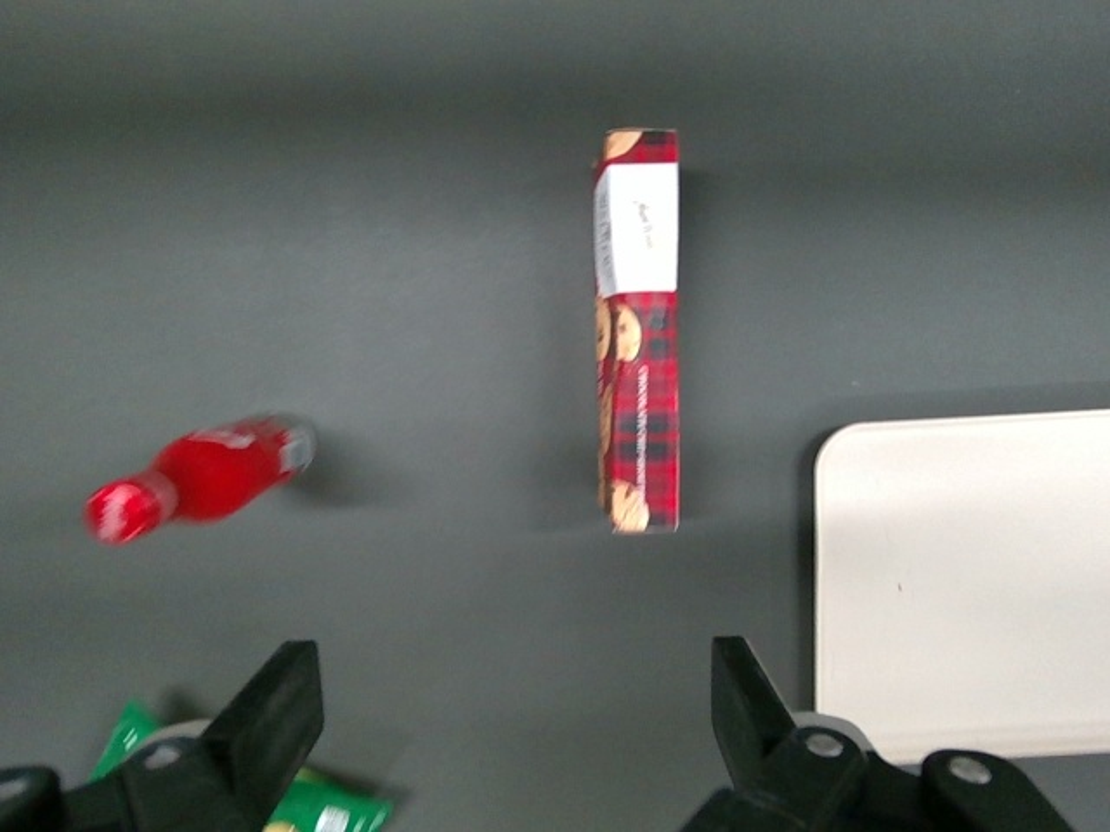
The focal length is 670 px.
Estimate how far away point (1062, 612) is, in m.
0.512
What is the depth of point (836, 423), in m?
0.493
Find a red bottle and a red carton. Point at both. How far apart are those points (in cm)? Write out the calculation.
Red bottle: pixel (205, 475), depth: about 34.7 cm
Red carton: pixel (637, 169), depth: about 38.8 cm
Gap in the image plane: about 28.7 cm
Depth gap = 38.8 - 34.7 = 4.1 cm
Distance = sqrt(gap in the image plane^2 + depth gap^2) = sqrt(28.7^2 + 4.1^2) = 29.0 cm
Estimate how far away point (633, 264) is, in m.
0.391
